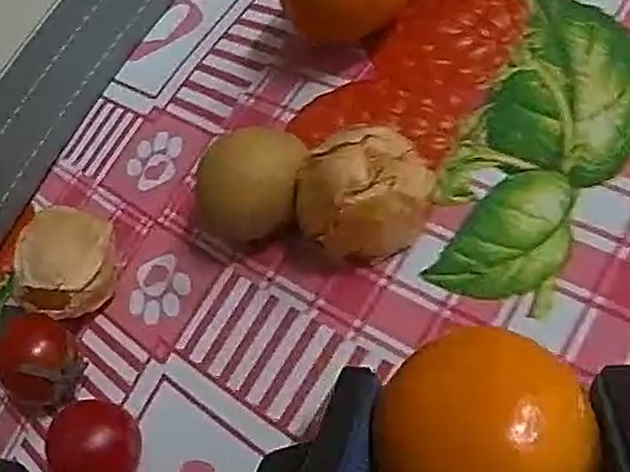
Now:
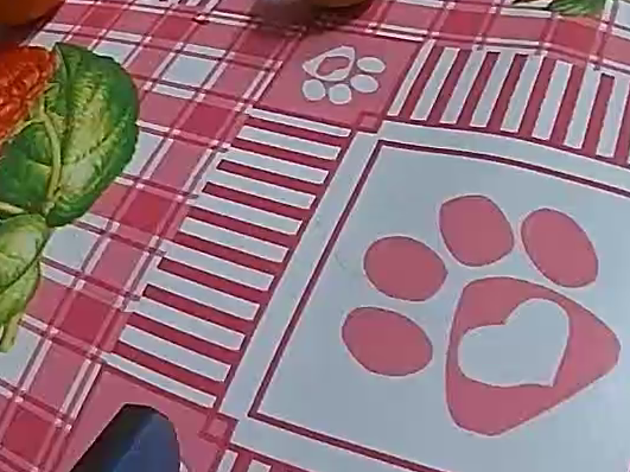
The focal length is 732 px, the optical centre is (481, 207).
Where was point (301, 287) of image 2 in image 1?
out of view
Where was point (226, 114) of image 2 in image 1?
out of view
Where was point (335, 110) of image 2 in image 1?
out of view
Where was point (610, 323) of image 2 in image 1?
out of view
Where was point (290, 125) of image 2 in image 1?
out of view
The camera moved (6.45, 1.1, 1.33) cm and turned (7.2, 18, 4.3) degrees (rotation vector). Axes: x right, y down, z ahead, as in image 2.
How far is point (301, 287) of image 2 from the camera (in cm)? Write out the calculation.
Match in image 1: out of view, so can't triangulate
Depth by eye ≈ 13.0 cm
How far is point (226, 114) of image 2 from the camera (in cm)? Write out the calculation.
Match in image 1: out of view, so can't triangulate
Depth by eye ≈ 15.5 cm
